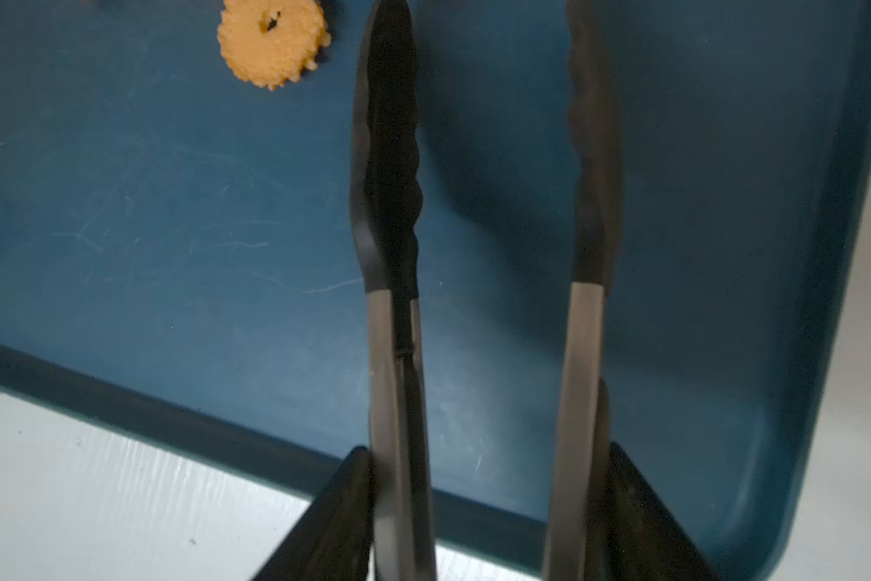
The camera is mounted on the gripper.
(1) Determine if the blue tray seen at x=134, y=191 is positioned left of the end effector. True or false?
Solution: true
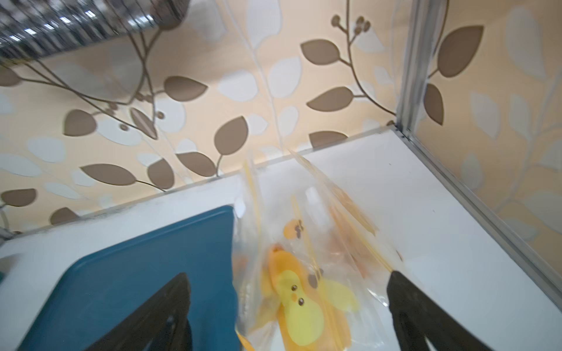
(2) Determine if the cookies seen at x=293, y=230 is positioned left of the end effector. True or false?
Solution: false
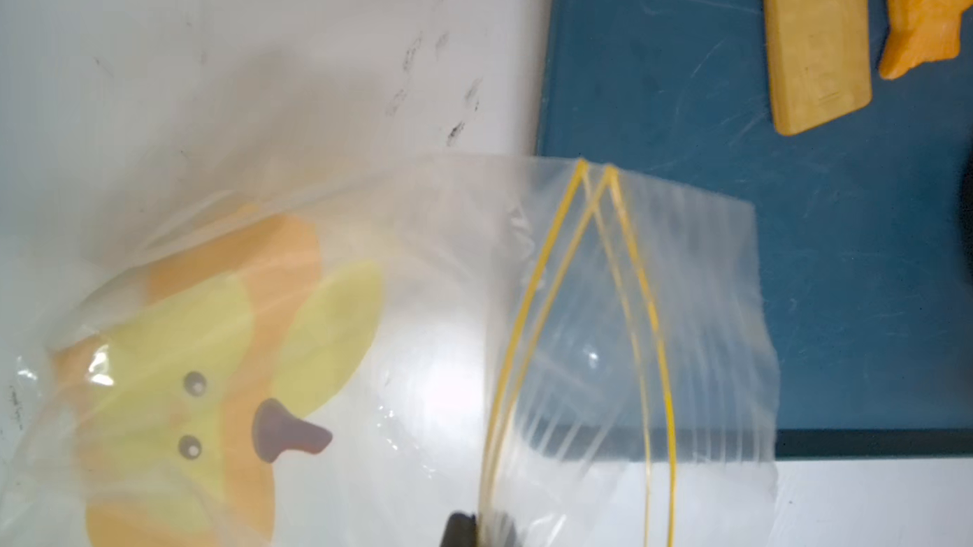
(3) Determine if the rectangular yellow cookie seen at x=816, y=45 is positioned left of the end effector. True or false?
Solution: false
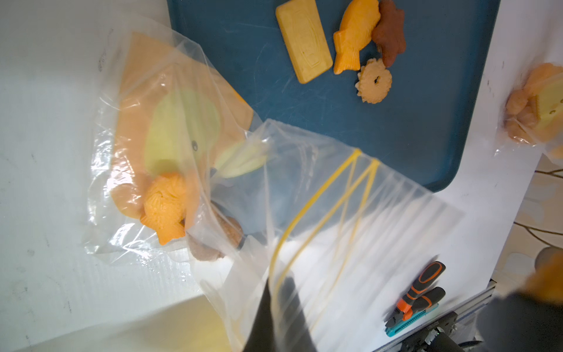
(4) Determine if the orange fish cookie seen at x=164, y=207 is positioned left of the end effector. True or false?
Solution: true
